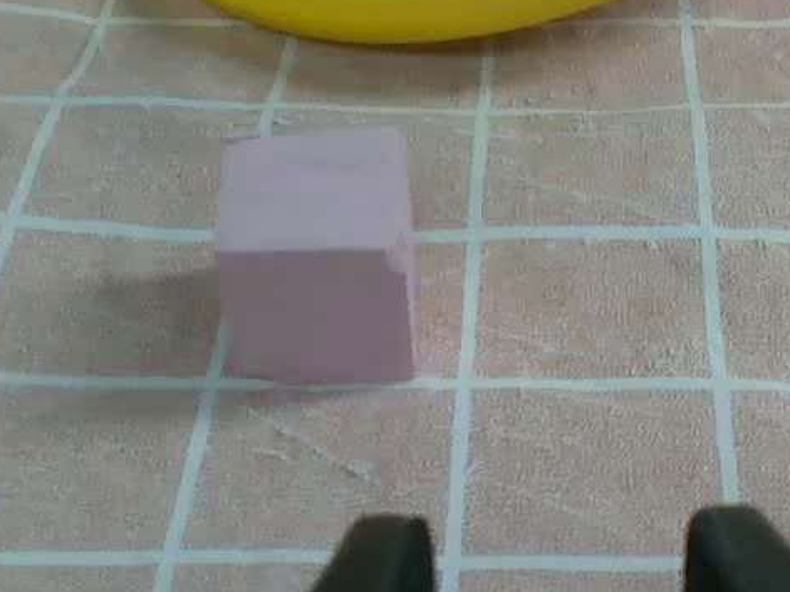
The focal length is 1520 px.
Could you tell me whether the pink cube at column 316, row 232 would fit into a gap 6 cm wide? yes
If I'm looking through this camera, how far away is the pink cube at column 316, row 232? about 26.4 cm
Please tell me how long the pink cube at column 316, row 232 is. about 4.7 cm
